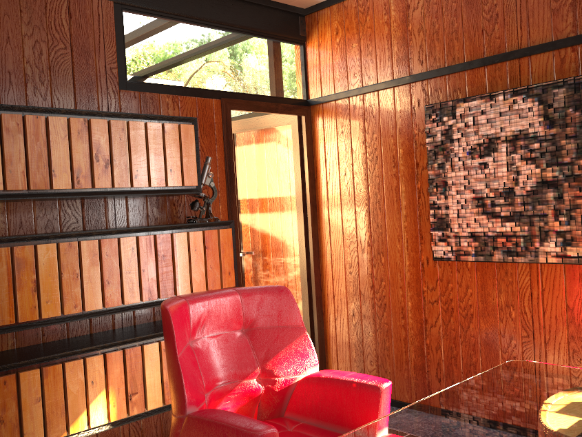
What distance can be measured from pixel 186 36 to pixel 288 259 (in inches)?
64.2

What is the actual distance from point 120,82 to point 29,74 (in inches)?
18.3

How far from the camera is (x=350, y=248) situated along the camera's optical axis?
155 inches

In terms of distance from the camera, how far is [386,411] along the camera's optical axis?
6.66 ft

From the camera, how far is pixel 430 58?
342 centimetres

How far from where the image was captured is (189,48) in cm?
351

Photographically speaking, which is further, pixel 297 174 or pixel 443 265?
pixel 297 174

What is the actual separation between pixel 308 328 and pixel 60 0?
2.50m

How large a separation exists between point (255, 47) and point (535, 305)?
2244 millimetres

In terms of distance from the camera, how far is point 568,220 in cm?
284

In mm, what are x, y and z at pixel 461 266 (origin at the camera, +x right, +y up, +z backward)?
(937, -264, -3354)

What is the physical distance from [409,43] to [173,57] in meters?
1.35

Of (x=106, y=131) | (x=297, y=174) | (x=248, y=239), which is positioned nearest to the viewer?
(x=106, y=131)

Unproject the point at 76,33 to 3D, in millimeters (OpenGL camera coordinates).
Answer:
(-1059, 915, -3033)

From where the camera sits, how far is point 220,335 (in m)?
2.28

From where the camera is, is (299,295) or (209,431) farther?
(299,295)

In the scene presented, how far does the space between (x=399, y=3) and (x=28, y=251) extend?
243cm

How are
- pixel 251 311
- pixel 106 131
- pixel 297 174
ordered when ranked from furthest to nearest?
pixel 297 174
pixel 106 131
pixel 251 311

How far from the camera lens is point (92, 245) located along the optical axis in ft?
8.94

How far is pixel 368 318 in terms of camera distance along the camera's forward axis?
12.7ft

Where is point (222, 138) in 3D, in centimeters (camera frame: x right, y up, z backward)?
(-41, 48, -362)

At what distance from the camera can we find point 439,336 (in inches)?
137

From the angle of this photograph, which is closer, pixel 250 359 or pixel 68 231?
pixel 250 359
